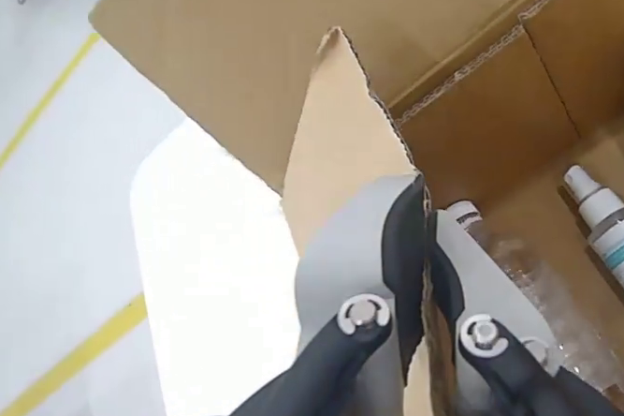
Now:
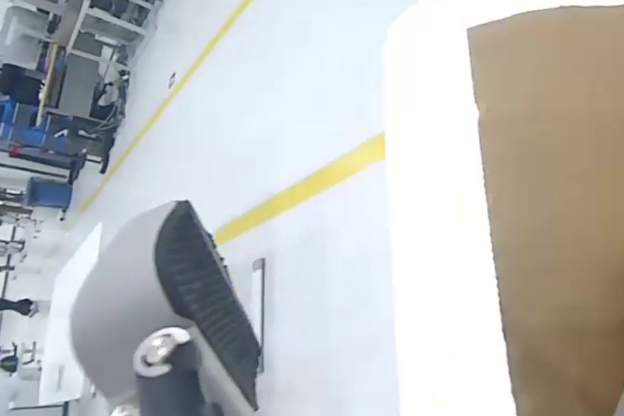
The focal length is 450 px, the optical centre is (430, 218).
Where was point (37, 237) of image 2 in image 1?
out of view
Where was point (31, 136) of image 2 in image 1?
out of view
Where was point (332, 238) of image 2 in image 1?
[155, 375]
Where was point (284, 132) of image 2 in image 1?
[82, 270]
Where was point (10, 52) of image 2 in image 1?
out of view
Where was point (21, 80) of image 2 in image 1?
out of view
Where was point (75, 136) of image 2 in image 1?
out of view
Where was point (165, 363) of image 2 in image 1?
moved
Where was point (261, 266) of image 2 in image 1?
out of view
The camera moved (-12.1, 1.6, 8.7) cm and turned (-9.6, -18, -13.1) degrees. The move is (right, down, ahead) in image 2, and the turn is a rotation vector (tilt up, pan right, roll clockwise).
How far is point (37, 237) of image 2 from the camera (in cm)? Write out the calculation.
In image 1: out of view, so can't triangulate
Estimated depth ≈ 499.1 cm
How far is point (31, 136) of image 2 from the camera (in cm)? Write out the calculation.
In image 1: out of view, so can't triangulate
Estimated depth ≈ 439.8 cm
